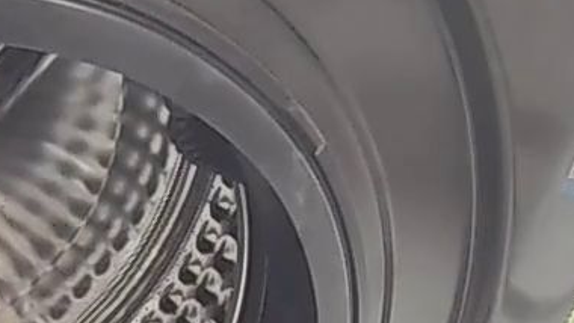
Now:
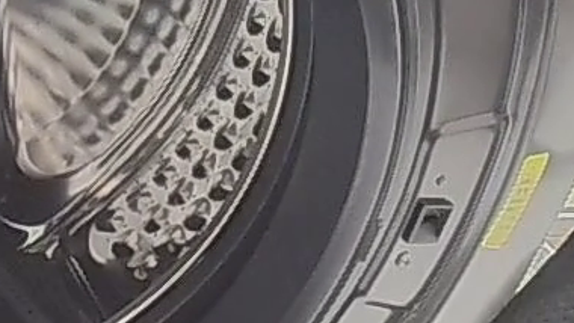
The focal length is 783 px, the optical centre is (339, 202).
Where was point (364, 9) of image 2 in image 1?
[312, 262]
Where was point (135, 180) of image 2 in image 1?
out of view
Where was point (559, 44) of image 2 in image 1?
[511, 271]
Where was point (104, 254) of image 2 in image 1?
out of view
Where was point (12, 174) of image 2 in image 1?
out of view
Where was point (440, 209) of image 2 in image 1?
out of view
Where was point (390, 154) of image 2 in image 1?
out of view
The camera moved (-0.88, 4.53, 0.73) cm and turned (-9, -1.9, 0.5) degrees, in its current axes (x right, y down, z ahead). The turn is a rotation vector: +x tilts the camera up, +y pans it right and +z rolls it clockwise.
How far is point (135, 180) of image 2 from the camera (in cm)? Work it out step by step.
Match in image 1: out of view, so can't triangulate
Estimated depth ≈ 59.8 cm
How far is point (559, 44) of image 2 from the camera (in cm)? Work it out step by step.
Match in image 1: (511, 271)
Lens distortion: too large to triangulate
Estimated depth ≈ 33.3 cm
